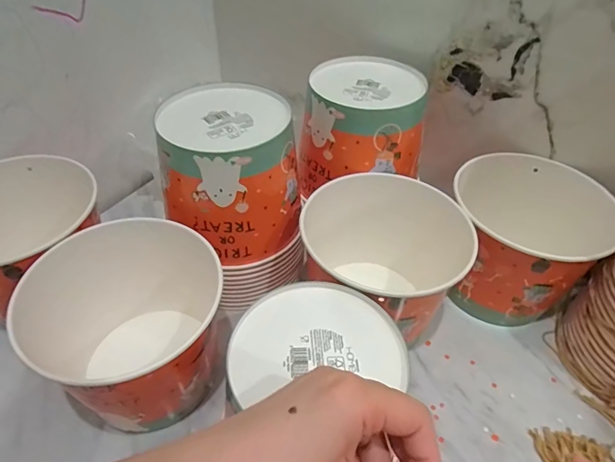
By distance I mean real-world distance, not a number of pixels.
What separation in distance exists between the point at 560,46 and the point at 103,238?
0.484 metres

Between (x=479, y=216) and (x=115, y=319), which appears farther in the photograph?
(x=479, y=216)

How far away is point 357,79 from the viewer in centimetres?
48.7

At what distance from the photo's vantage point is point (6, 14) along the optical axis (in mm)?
404

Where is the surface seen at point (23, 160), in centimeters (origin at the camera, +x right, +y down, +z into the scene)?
(-31.8, -7.8, 46.5)

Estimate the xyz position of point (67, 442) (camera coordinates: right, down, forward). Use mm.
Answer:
(-220, 193, 382)

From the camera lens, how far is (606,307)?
0.416 meters

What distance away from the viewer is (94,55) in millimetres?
499

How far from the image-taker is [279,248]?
0.464m

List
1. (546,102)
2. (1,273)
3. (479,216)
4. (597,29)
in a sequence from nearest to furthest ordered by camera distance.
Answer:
1. (1,273)
2. (597,29)
3. (546,102)
4. (479,216)

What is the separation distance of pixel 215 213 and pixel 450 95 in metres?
0.319

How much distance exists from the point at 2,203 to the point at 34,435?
251mm

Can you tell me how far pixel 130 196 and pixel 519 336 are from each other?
541 millimetres

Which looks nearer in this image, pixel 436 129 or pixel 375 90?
pixel 375 90

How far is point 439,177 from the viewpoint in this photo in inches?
22.25

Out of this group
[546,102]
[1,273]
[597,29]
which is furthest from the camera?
[546,102]

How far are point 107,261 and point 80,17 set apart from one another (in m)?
0.278

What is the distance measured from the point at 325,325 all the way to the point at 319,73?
11.43 inches

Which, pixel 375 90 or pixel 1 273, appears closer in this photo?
pixel 1 273

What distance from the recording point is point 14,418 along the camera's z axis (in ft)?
1.277

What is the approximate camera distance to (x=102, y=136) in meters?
0.559

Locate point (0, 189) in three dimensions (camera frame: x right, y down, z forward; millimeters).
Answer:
(-340, -46, 459)

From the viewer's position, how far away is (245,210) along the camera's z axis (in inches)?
15.82
